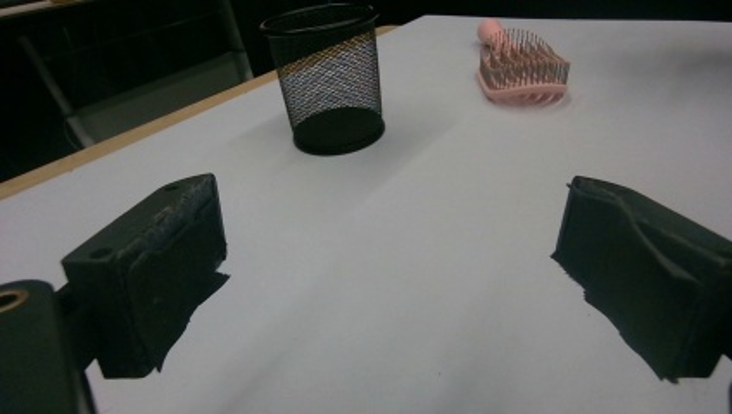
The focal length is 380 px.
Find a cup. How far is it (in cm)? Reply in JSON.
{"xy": [328, 78], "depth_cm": 27.7}
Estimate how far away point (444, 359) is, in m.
0.16
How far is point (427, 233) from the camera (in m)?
0.22
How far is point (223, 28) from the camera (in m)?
1.74
